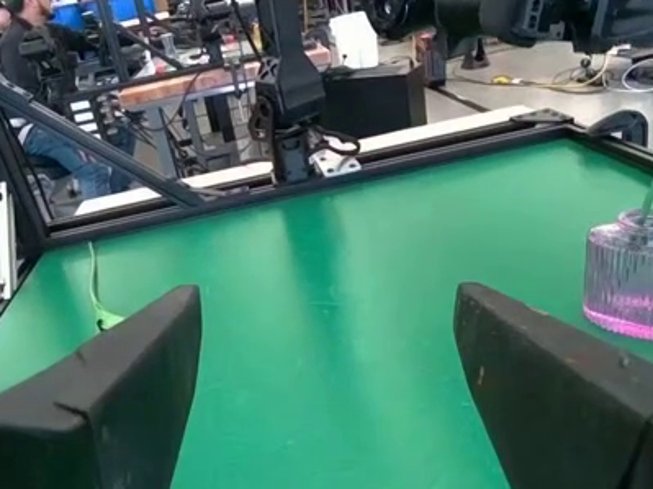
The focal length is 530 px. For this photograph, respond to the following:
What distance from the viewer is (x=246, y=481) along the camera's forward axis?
322mm

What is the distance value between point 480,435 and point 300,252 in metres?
0.290

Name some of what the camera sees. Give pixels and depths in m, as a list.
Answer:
- table (308,358): 0.414 m

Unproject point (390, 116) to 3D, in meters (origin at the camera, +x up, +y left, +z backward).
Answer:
(0.617, -0.299, -2.582)

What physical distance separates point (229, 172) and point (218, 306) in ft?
1.147

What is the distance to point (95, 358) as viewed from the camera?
0.069 meters

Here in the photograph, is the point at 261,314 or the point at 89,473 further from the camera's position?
the point at 261,314

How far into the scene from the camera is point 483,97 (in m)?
3.783

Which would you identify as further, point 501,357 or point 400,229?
point 400,229

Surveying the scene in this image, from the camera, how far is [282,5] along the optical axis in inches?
22.68

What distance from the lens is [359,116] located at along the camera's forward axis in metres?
2.637

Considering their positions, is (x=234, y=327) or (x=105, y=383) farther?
(x=234, y=327)

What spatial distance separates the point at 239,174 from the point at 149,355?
730 mm

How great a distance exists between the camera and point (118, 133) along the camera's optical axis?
1.960m

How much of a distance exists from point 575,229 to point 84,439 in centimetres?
54.1

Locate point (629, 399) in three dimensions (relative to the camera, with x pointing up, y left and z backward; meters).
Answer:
(-0.018, -0.035, -0.066)

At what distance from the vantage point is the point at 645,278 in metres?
0.367

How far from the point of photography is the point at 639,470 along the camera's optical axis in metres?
0.065
